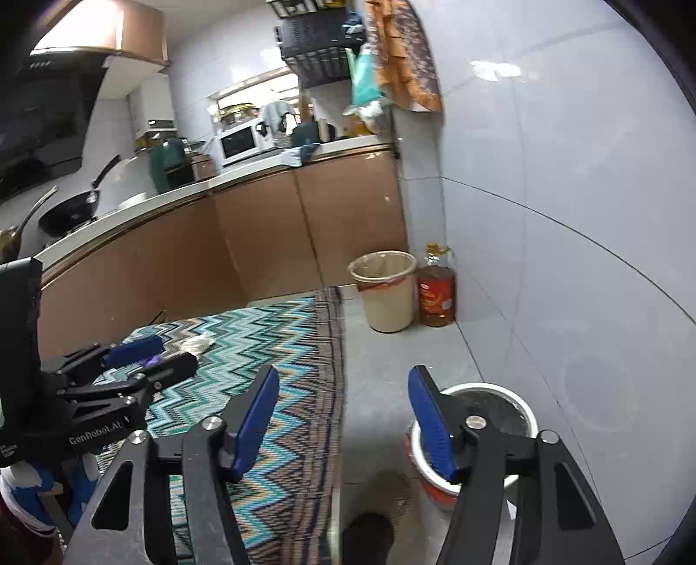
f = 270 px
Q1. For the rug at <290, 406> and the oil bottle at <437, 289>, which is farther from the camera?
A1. the oil bottle

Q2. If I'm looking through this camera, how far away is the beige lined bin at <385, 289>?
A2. about 100 centimeters

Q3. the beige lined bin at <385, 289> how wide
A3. about 23 centimeters

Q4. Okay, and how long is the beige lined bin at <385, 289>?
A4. about 36 centimeters

